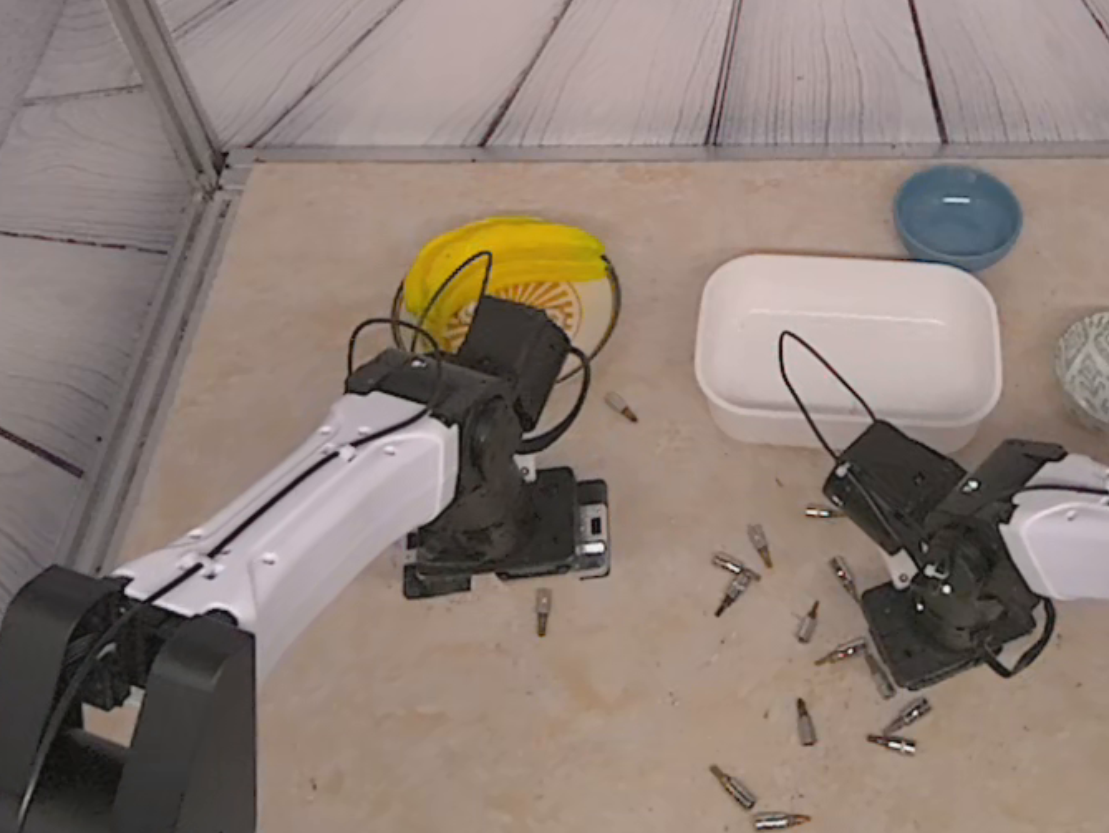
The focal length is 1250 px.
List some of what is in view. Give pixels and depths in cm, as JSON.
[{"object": "blue ceramic bowl", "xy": [968, 216], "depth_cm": 115.1}]
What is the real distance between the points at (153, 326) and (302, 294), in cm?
15.3
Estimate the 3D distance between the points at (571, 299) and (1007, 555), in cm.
55.4
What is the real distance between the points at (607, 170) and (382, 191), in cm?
21.9
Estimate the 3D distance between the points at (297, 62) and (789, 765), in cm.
77.3
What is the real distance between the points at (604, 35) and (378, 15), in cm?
20.7
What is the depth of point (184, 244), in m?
1.223
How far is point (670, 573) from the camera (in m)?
0.952
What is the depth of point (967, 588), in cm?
67.9
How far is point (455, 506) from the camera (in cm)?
64.4
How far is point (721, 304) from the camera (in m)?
1.054
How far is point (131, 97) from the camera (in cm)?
114.6
